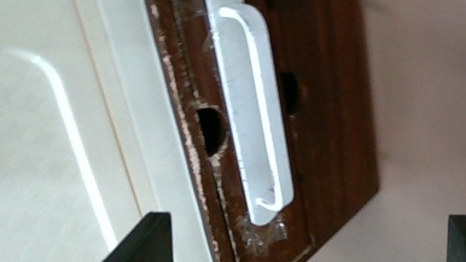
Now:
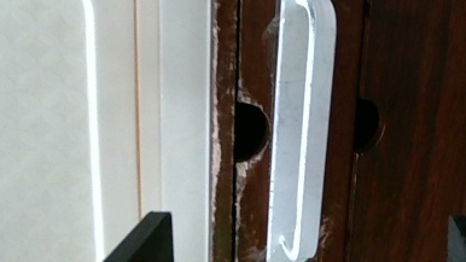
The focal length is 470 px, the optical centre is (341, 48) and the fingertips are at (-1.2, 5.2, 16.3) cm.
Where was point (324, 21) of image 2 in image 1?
[257, 24]
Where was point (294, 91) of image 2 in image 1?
[238, 85]
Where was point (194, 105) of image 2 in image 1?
[164, 125]
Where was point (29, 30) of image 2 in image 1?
[5, 115]
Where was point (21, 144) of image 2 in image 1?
[29, 216]
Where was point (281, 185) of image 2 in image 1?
[248, 160]
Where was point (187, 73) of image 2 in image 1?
[151, 101]
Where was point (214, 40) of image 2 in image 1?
[167, 67]
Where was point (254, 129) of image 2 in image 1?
[212, 126]
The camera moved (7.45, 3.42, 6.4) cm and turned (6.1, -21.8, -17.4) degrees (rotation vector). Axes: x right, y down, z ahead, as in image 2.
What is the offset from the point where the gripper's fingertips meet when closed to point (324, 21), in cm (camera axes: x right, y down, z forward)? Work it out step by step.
In image 1: (257, 24)
Lens distortion: small
With the camera's turn undone = (257, 24) rotated by (-6.1, 21.8, 17.4) degrees = (439, 77)
Parallax in x = 439 - 324 = 115 px
Pixels from centre = 439 - 341 = 98 px
Depth = (focal length * move right - pixels from centre * move ahead) / parallax = (470 * 7.45 - 98 * 6.4) / 115 = (3501.5 - 627.2) / 115 = 2874.3 / 115 = 25.0 cm
Right of the camera = (x - centre x) * depth / focal length = (324 - 341) * 25.0 / 470 = -0.9 cm
Down from the camera = (y - centre y) * depth / focal length = (21 - 48) * 25.0 / 470 = -1.4 cm
From the fingertips = (right, down, depth) - fingertips = (-0.9, -1.4, 25.0) - (-1.2, 5.2, 16.3) = (0.3, -6.6, 8.7) cm
Between the fingers? no
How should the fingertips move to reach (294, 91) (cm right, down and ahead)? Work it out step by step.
In image 1: (238, 85)
Lens distortion: small
With the camera's turn undone = (238, 85) rotated by (-6.1, 21.8, 17.4) degrees = (402, 129)
Parallax in x = 402 - 294 = 108 px
Pixels from centre = 402 - 341 = 61 px
Depth = (focal length * move right - pixels from centre * move ahead) / parallax = (470 * 7.45 - 61 * 6.4) / 108 = (3501.5 - 390.4) / 108 = 3111.1 / 108 = 28.8 cm
Right of the camera = (x - centre x) * depth / focal length = (294 - 341) * 28.8 / 470 = -2.9 cm
Down from the camera = (y - centre y) * depth / focal length = (91 - 48) * 28.8 / 470 = 2.6 cm
From the fingertips = (right, down, depth) - fingertips = (-2.9, 2.6, 28.8) - (-1.2, 5.2, 16.3) = (-1.7, -2.6, 12.5) cm
Between the fingers? no
